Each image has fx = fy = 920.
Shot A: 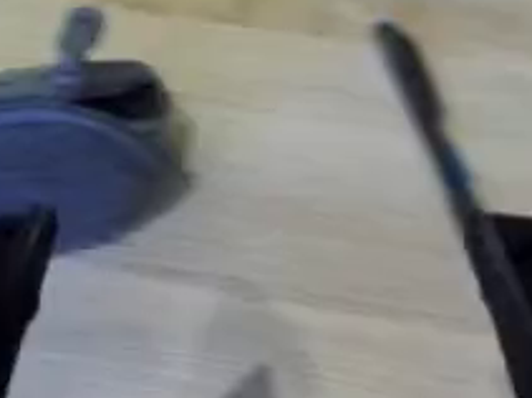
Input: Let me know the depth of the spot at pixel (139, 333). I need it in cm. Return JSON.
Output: {"value_cm": 42.2}
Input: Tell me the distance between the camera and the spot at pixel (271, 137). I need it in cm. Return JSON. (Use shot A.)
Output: {"value_cm": 45.0}
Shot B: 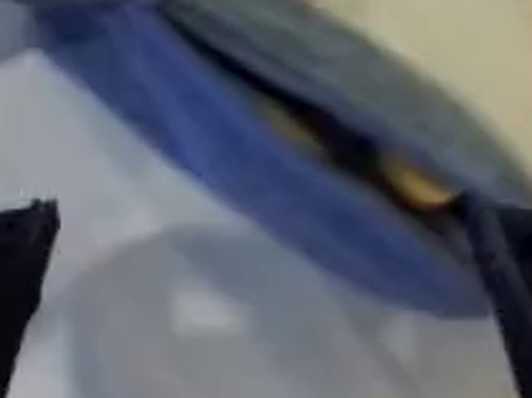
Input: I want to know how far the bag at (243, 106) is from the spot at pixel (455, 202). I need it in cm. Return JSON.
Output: {"value_cm": 9.0}
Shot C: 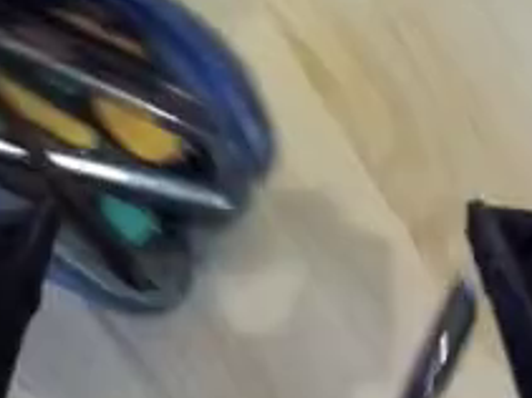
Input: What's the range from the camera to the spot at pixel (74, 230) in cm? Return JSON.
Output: {"value_cm": 35.4}
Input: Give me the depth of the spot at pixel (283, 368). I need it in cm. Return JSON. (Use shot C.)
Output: {"value_cm": 41.9}
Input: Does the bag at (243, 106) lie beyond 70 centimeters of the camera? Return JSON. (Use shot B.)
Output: {"value": false}
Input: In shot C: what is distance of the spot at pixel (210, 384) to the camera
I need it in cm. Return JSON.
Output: {"value_cm": 41.0}
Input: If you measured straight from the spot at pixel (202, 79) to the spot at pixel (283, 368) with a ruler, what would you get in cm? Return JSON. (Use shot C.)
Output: {"value_cm": 14.1}
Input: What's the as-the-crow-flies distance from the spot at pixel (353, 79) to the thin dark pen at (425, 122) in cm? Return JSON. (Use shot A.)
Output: {"value_cm": 4.2}
